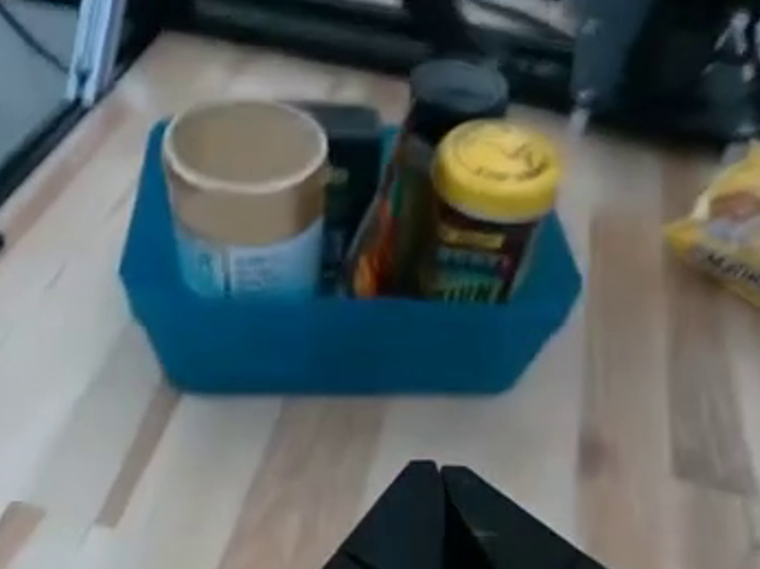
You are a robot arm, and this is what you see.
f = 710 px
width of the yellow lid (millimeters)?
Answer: Somewhere near 45 mm.
